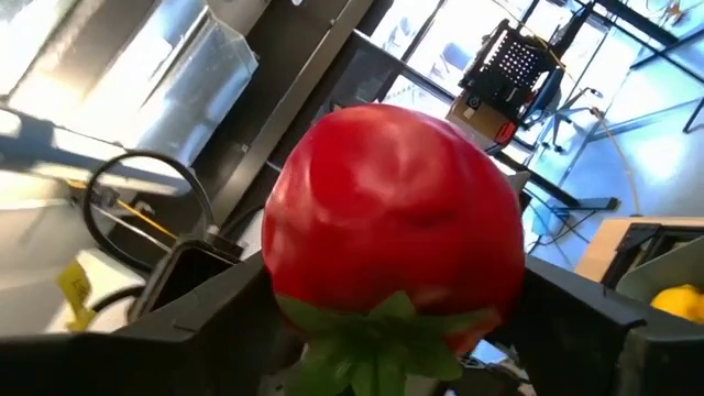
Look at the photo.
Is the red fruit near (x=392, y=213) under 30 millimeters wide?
no
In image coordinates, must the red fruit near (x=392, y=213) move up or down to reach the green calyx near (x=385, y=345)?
down
